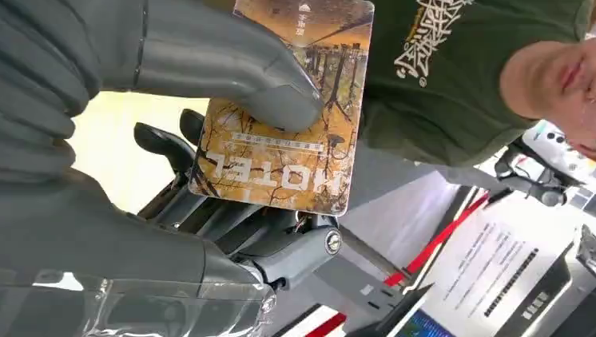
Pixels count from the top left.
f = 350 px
Query: Checking: how far is point 482,232 from my camera right now? Reply in plain English.
Result: In camera coordinates, point 482,232 has a depth of 6.36 metres.
Query: In terms of distance from the camera, by what margin does point 510,236 exceed point 90,167? Reply in plain English.
Result: The depth of point 510,236 exceeds that of point 90,167 by 5.60 metres.
Query: Order point 387,162 and point 554,234 by distance to the camera: which is closest? Reply in plain English.
Result: Of point 554,234 and point 387,162, the one nearer the lens is point 387,162.
Query: Guess how far point 373,286 is from the lens. Reply in plain English.
Result: The distance from the camera to point 373,286 comes out to 1.39 metres.
Query: Could you tell me how far apart point 387,162 and point 482,232 really are? Reply in plain English.
Result: The estimated distance from point 482,232 to point 387,162 is 4.21 metres.
Query: Distance, point 90,167 to point 373,286? Reply in plain English.
Result: The 3D distance between point 90,167 and point 373,286 comes to 1.22 metres.
